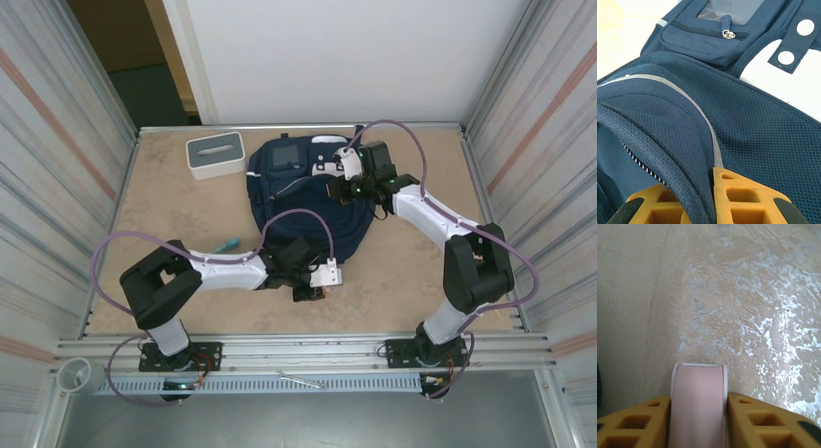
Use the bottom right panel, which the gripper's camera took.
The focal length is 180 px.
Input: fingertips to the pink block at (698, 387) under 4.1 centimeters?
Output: Yes
